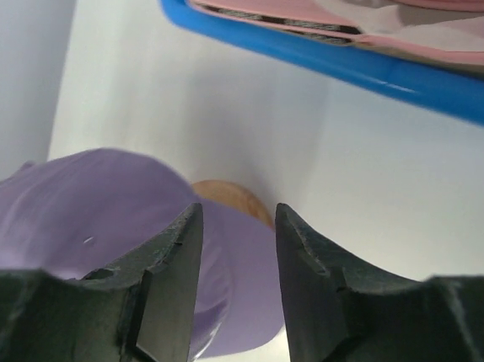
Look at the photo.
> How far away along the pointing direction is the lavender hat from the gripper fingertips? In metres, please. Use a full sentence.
The gripper's remaining advance to be level with the lavender hat is 0.015 m.
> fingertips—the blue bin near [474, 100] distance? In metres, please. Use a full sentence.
From the fingertips, the distance to the blue bin comes to 0.114 m.
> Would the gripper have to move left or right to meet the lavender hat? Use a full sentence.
To bring the tool in line with the lavender hat, nudge it left.
